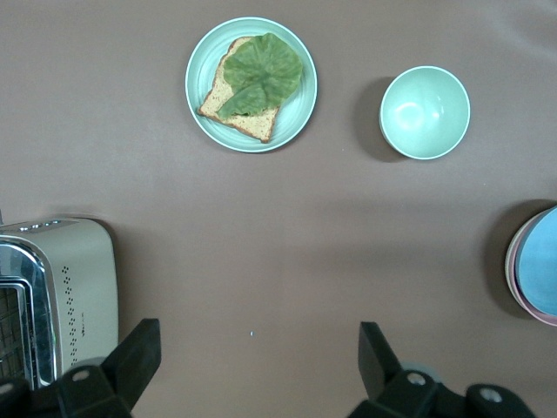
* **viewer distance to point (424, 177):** 0.56 metres
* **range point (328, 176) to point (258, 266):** 0.19 metres
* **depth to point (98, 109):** 0.53 metres
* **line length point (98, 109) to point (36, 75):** 0.10 metres
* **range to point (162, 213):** 0.55 metres
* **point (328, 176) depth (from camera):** 0.55 metres
